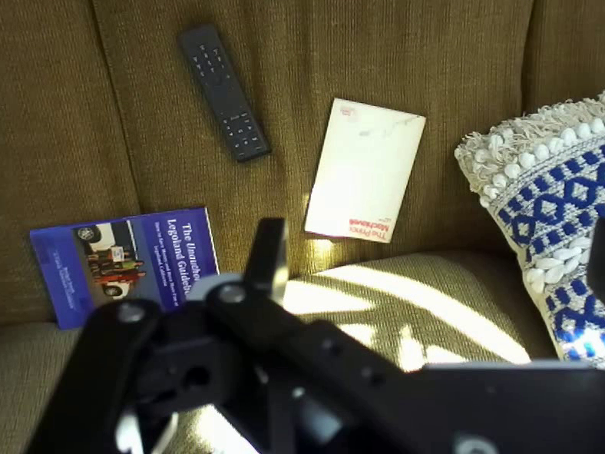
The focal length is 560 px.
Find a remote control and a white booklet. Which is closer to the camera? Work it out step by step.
Remote control: pixel (206, 57), depth ~ 67.3 cm
White booklet: pixel (374, 134), depth ~ 74.0 cm
Comparison: 67.3 < 74.0
Answer: remote control
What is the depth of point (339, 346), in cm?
9.2
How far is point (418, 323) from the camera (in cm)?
69.0
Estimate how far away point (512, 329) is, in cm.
69.2
